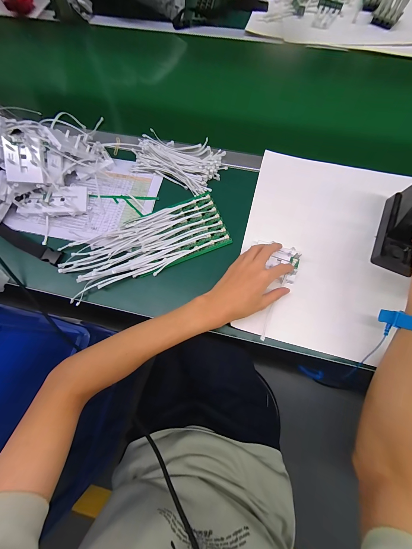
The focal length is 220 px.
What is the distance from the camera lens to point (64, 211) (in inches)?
17.07

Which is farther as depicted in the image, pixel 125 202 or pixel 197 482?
pixel 125 202

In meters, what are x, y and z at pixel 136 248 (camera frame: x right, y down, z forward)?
(-0.130, -0.049, 0.414)

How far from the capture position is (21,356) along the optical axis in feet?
1.233

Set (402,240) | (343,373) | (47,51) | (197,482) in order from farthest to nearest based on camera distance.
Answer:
(47,51) → (343,373) → (402,240) → (197,482)

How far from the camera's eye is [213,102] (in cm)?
85.8

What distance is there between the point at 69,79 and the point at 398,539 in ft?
5.572

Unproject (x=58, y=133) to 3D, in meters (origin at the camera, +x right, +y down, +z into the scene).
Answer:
(-0.292, -0.281, 0.436)

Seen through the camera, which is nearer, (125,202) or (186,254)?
(186,254)

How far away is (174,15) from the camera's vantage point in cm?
62.2

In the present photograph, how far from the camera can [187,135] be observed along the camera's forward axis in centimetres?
98.8

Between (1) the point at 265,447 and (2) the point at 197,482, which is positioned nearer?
(2) the point at 197,482

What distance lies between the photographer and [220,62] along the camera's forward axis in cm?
74.9

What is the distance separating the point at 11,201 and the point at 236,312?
1.555ft

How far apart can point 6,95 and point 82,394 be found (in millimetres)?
1333

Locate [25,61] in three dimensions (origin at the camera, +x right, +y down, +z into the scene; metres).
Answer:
(-0.747, -0.883, 0.912)

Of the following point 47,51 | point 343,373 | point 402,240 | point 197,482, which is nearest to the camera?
point 197,482

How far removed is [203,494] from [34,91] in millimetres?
1558

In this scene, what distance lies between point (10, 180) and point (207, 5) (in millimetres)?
742

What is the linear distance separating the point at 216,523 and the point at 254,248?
0.392 meters

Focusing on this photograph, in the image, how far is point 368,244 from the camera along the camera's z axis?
0.421m

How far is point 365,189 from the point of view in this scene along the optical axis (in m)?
0.448

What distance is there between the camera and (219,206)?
0.453 meters
